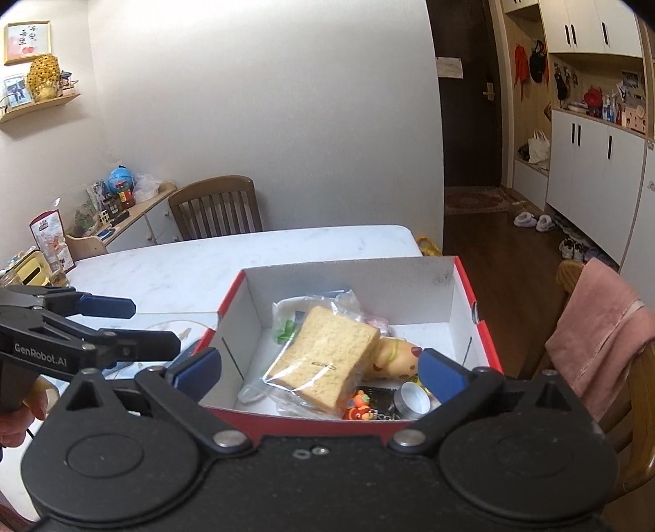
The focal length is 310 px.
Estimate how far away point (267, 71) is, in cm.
106.3
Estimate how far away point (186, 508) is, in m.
0.035
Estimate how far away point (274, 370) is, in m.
0.299
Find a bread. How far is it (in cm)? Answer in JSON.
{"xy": [327, 360], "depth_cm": 29.9}
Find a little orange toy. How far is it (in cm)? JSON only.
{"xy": [360, 409], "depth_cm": 26.9}
